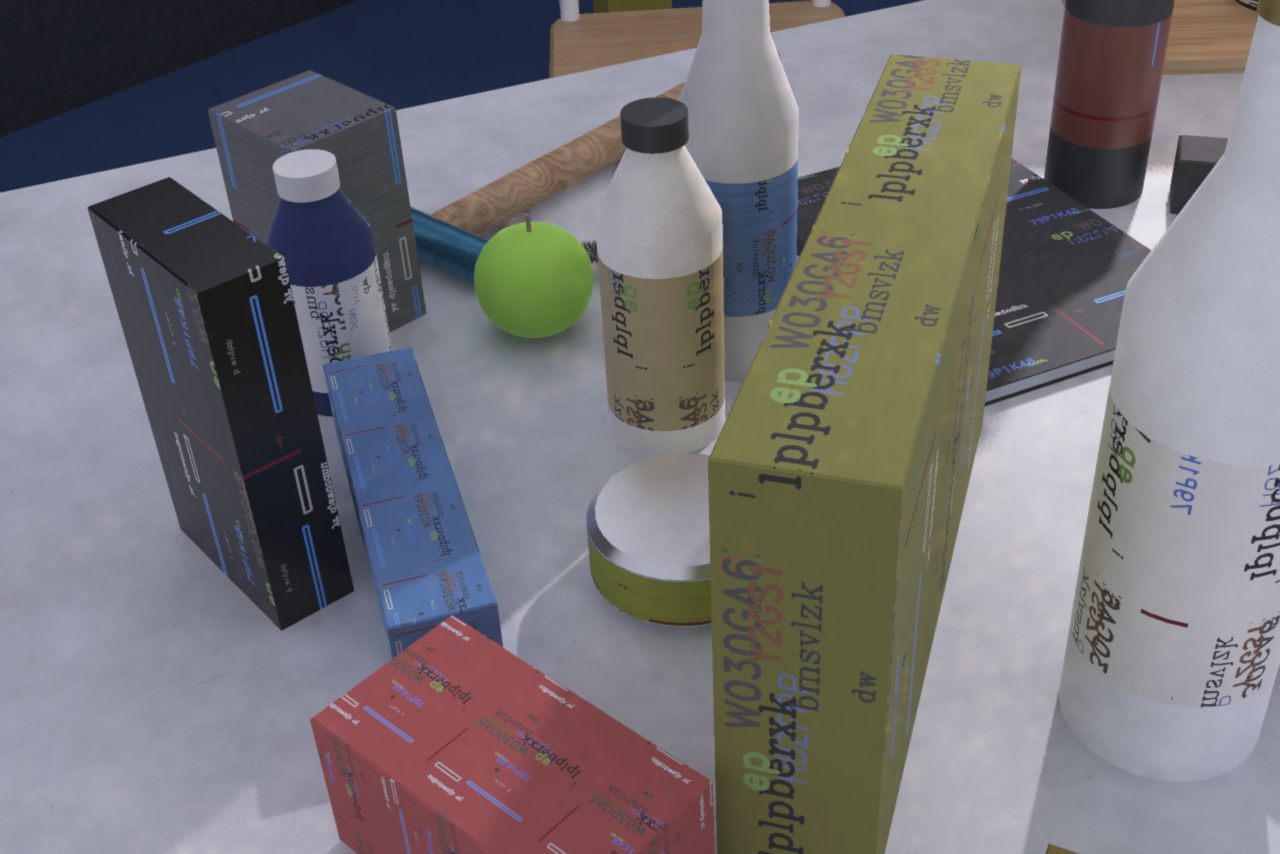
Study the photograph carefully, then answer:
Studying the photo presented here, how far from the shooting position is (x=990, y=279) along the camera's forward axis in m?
0.657

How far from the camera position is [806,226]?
90.8 centimetres

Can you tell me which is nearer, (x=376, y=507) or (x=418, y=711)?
(x=418, y=711)

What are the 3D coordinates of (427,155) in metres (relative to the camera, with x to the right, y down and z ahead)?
(-0.143, -0.182, 1.030)

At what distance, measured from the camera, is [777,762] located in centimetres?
50.5

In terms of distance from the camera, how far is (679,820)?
1.619ft

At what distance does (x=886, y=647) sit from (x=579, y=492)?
0.957 feet

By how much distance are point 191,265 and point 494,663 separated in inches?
7.42

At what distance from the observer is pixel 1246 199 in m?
0.458

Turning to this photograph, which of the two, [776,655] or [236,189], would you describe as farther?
[236,189]

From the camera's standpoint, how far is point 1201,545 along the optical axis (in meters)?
0.509

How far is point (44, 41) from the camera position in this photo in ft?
10.311

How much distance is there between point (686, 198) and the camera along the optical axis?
2.236 feet

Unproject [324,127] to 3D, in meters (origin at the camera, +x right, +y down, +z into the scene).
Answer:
(-0.159, -0.151, 0.775)

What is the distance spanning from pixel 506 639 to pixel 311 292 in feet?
0.684

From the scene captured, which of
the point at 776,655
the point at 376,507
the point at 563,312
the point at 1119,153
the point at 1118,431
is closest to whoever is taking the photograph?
the point at 776,655

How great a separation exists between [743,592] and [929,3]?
85.8cm
